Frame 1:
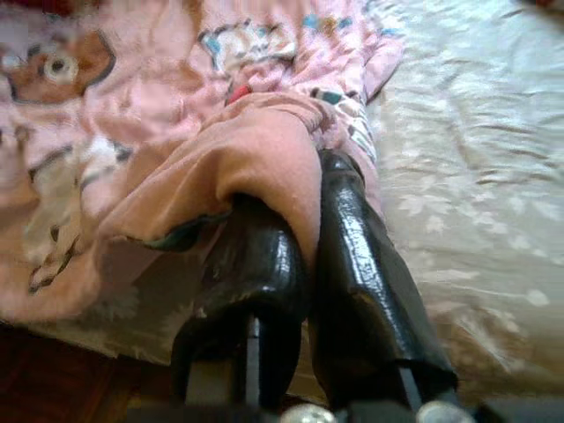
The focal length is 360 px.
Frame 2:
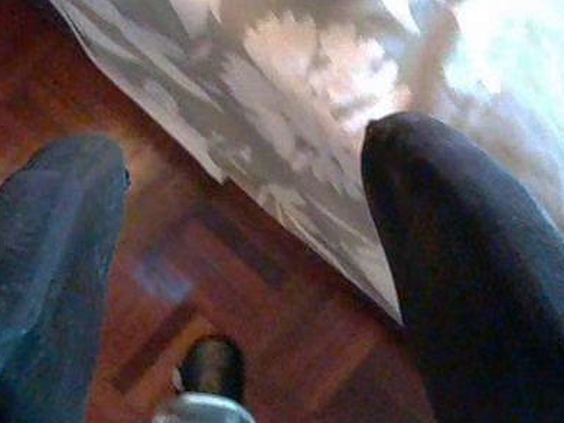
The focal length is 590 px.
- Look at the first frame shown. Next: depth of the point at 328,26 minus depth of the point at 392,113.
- 0.128 m.
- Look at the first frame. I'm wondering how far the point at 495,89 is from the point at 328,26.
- 0.356 m.
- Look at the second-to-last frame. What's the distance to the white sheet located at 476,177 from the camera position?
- 0.533 m.
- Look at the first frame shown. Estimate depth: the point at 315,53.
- 0.655 m.
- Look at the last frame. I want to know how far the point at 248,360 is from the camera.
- 0.664 m.
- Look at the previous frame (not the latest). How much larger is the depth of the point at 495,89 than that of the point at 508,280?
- 0.239 m.
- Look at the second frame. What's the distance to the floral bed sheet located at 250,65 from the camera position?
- 0.296 m.
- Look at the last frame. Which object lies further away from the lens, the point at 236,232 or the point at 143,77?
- The point at 236,232.
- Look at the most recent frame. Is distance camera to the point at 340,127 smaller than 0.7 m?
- Yes.
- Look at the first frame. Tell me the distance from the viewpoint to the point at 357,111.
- 0.482 m.
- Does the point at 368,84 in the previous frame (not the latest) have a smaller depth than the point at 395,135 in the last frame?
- No.
